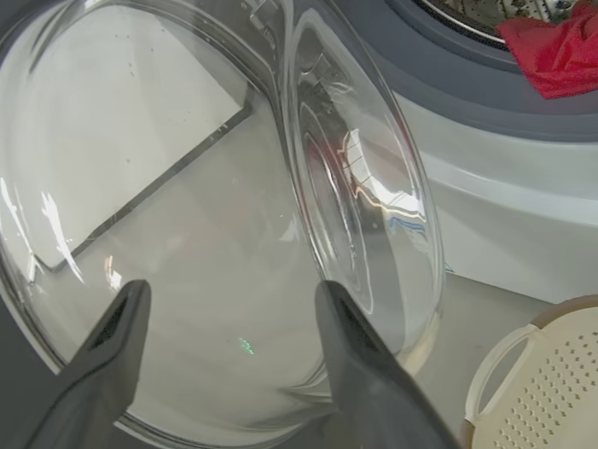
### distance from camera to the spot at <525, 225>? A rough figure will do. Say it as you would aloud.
four hundred sixty-two millimetres

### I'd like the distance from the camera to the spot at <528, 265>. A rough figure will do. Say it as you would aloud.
five hundred thirty-one millimetres

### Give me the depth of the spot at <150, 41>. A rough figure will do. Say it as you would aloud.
two hundred eleven millimetres

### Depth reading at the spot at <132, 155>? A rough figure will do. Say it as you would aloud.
one hundred ninety millimetres

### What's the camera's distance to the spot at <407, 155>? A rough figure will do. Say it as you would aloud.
two hundred eighty-three millimetres

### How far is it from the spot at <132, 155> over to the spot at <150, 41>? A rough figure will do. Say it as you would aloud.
sixty-five millimetres

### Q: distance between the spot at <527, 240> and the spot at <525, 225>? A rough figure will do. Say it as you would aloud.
twenty-eight millimetres

